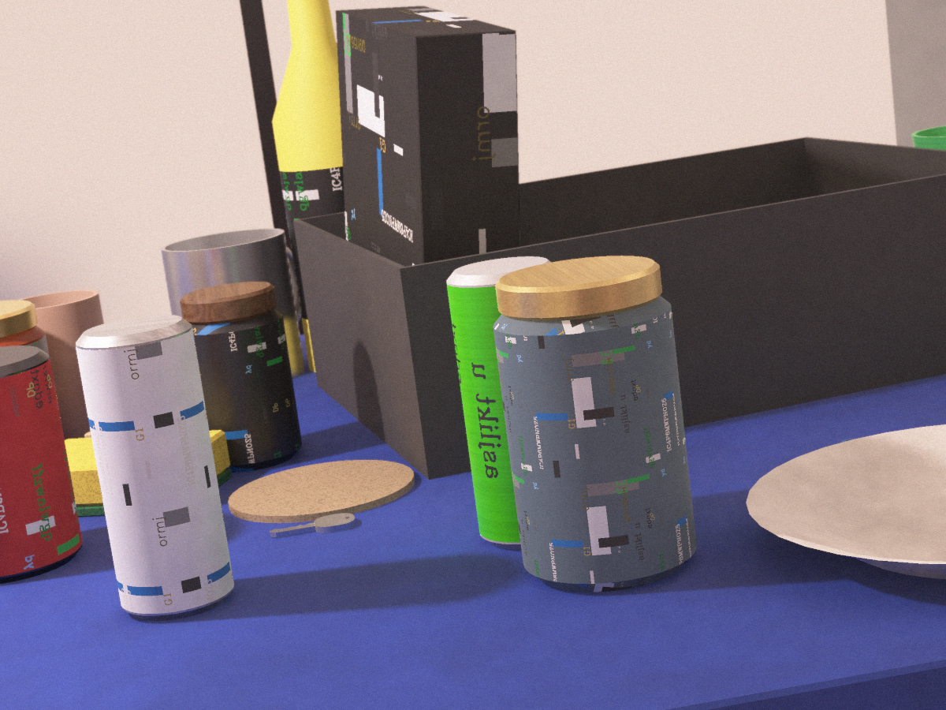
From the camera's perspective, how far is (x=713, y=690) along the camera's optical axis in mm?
667

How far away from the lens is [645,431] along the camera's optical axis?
0.77 meters

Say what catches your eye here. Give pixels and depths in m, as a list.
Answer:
- coaster (321,491): 0.993 m
- box (428,133): 1.035 m

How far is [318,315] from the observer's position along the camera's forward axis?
1.23m

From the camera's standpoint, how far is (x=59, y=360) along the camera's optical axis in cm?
119.3

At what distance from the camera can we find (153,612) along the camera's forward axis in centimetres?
82.1

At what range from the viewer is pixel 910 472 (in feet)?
2.85

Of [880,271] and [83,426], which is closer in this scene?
[880,271]

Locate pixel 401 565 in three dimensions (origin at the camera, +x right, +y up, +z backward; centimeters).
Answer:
(-3.4, -10.1, -86.0)

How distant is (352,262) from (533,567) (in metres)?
0.34

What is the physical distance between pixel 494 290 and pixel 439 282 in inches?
6.28

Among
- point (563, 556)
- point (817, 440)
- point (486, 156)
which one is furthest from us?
point (486, 156)

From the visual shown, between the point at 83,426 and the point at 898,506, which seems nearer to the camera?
the point at 898,506

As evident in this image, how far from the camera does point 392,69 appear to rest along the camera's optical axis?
1074 mm

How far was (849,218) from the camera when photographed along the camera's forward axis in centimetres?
105.2

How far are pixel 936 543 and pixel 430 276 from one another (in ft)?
1.07

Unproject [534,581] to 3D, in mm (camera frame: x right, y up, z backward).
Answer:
(28, -102, -812)

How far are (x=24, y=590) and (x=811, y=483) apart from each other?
391 mm
